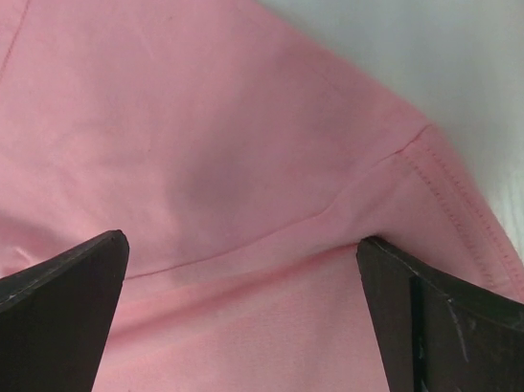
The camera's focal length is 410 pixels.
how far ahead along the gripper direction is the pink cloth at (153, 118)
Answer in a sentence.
Only counting the approach direction, the pink cloth is forward of the fingertip plane by 50 mm.

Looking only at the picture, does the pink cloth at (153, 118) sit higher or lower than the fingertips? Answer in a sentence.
The pink cloth at (153, 118) is higher in the picture.

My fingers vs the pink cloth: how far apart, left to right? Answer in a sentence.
Taken left-right from the claw, the pink cloth is located 38 mm to the left.

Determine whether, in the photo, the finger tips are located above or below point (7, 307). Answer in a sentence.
The finger tips appear above point (7, 307) in the photo.

